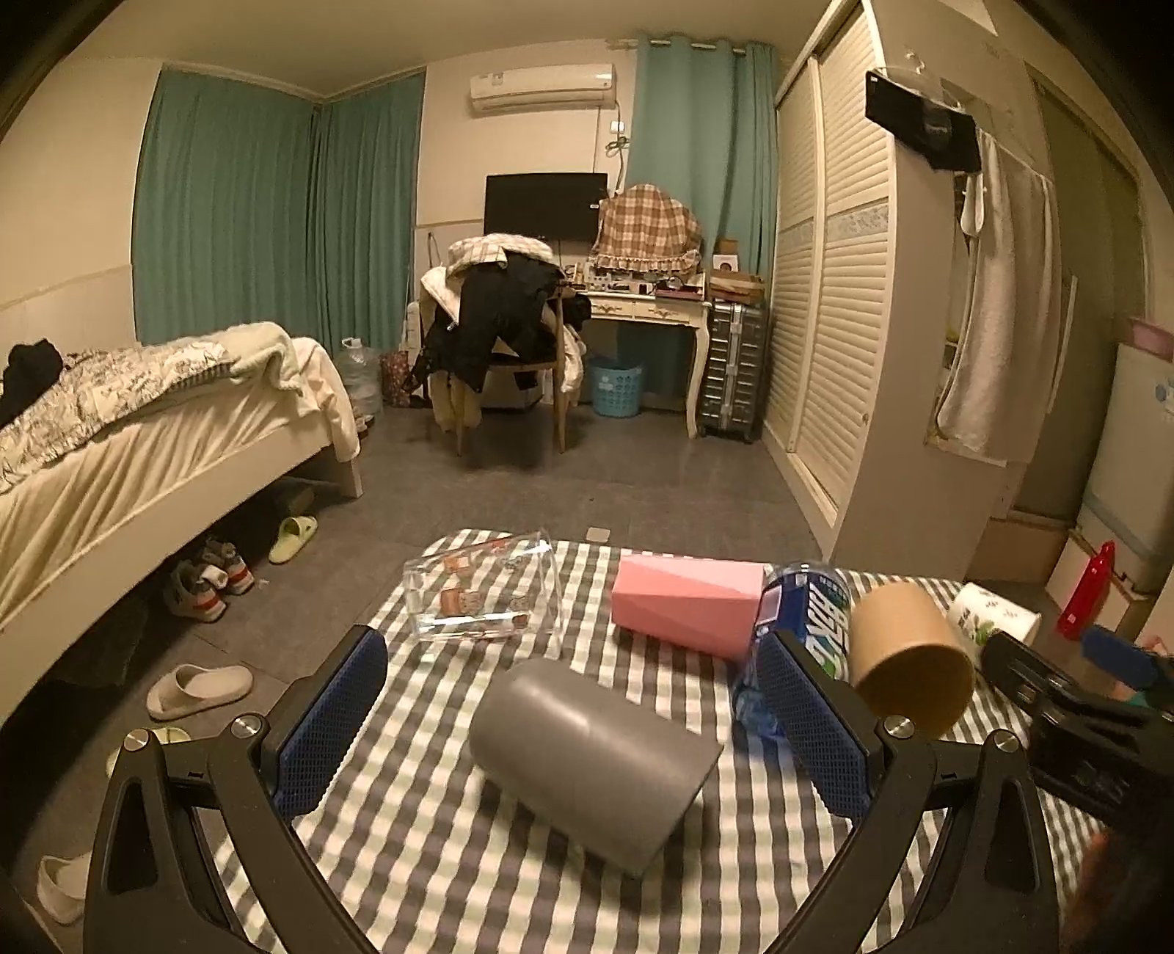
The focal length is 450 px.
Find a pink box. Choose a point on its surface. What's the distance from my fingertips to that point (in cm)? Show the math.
Where the fingertips would meet: at (570, 620), depth ≈ 13.1 cm
Pink box: at (698, 604), depth ≈ 26.6 cm
Forward = object depth - fingertip depth = 26.6 - 13.1 = 13.5 cm
Right of the fingertips ≈ 7.9 cm
Down from the fingertips ≈ 2.8 cm
Straight-line distance = sqrt(forward^2 + right^2 + down^2) = sqrt(13.5^2 + 7.9^2 + 2.8^2) = 15.9 cm
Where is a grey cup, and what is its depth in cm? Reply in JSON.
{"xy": [613, 773], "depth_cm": 14.8}
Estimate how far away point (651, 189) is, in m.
2.054
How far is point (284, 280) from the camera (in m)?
2.440
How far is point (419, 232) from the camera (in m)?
2.479
